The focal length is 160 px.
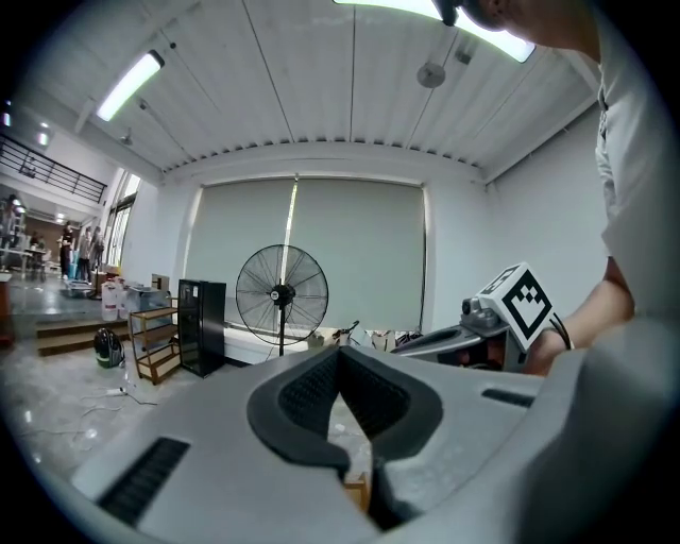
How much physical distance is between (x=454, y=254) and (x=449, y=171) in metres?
1.18

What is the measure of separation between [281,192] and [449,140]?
2357 mm

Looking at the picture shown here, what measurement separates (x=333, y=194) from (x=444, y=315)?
2.07 metres

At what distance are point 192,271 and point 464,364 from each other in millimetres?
3071

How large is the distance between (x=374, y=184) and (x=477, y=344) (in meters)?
2.31

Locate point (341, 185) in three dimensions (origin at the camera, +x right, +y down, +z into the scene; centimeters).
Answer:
(5.6, -113.0, 205.1)

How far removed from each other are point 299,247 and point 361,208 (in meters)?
0.96

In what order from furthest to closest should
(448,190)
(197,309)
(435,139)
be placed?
(448,190), (435,139), (197,309)

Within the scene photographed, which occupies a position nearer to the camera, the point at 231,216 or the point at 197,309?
the point at 197,309

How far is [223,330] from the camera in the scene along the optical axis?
1.66 m

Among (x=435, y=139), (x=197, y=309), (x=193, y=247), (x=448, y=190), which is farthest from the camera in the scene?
(x=193, y=247)

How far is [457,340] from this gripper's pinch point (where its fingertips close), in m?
0.13

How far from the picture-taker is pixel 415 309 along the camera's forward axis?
1878 millimetres

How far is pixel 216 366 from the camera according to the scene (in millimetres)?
1465

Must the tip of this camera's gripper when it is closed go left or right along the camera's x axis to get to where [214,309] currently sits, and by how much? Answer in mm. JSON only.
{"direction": "left", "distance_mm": 1403}

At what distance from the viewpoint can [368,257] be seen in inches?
76.76

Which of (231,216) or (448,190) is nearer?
(448,190)

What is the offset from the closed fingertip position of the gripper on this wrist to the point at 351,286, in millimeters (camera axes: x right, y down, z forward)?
(157, 178, 1808)

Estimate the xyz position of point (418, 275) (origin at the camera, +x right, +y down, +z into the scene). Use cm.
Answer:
(103.8, 10.9, 192.3)

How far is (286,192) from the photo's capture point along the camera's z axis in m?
2.06

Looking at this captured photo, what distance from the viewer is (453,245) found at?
5.621 ft

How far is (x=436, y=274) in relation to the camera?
5.535 feet

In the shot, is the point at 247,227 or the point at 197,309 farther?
the point at 247,227

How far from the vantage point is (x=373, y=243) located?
6.448 ft

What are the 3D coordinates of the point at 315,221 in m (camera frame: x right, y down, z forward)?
(-0.291, -0.594, 2.007)

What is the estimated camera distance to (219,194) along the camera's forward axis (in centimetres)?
210.4

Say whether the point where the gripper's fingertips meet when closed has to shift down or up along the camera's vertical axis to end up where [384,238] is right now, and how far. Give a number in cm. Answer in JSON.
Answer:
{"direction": "up", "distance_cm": 42.2}
